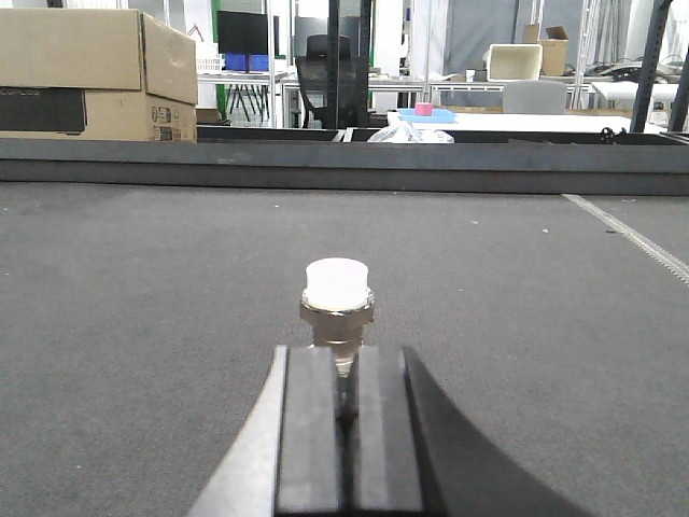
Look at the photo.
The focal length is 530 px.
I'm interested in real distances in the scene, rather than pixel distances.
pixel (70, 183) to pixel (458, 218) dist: 27.8 inches.
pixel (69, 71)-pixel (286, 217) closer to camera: Pixel (286, 217).
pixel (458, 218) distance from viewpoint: 31.5 inches.
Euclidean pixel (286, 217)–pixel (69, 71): 18.8 inches.
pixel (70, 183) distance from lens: 39.1 inches.
